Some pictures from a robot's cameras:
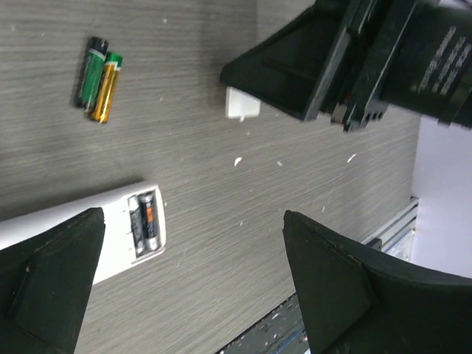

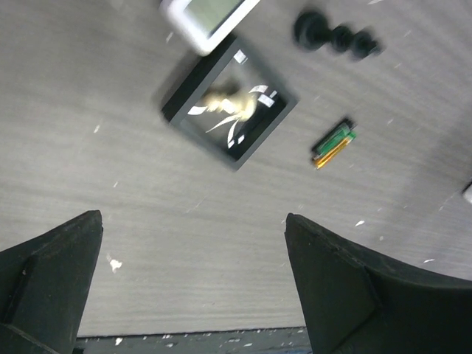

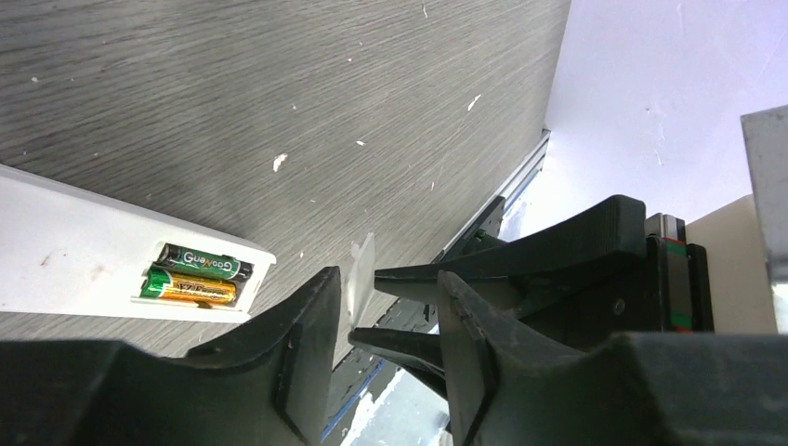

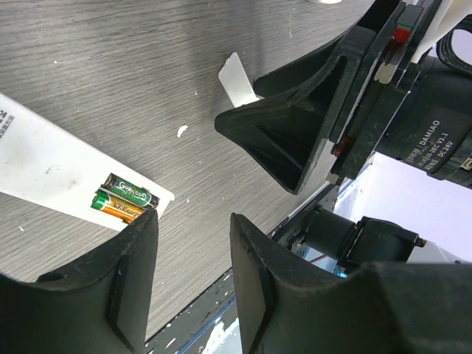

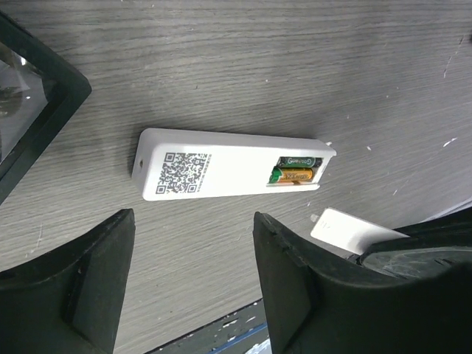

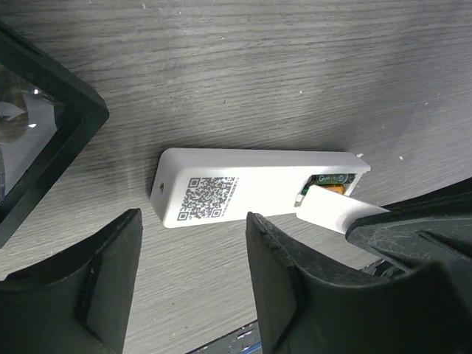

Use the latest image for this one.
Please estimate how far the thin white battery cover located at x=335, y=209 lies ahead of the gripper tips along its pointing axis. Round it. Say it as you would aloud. one inch
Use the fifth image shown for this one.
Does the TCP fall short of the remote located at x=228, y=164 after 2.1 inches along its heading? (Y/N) N
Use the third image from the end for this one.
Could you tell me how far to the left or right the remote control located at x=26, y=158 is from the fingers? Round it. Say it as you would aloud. three inches left
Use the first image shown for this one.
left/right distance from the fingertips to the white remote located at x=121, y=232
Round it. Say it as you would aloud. two inches left
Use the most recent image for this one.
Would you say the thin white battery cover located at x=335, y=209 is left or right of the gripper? right
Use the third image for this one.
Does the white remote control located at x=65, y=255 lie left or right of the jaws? left
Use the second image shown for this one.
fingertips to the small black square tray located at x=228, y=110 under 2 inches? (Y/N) N
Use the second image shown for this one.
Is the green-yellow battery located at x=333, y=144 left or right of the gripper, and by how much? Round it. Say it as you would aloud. five inches right
